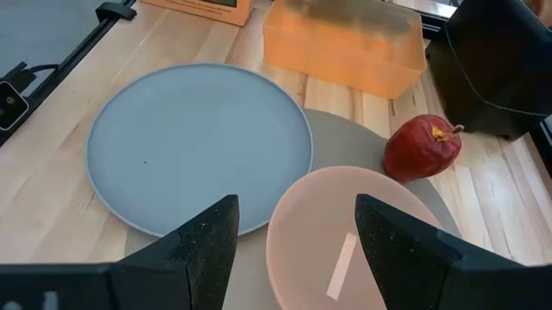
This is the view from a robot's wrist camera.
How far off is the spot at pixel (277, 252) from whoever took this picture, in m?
0.249 m
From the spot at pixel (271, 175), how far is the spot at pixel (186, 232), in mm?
264 mm
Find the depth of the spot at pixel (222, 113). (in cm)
38.1 cm
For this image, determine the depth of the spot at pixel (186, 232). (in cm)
7.2 cm
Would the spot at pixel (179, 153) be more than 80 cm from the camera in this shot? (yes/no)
No
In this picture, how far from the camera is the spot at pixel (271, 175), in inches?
13.2 in
